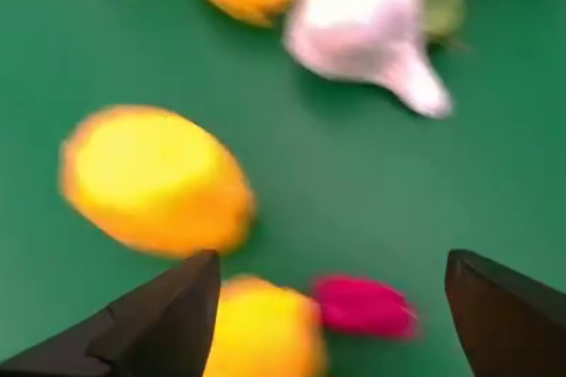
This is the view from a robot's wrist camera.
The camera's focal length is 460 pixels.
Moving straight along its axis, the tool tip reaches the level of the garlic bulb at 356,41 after 0.09 meters.
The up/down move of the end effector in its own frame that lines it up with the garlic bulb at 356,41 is 0.05 meters up.
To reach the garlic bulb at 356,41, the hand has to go right.
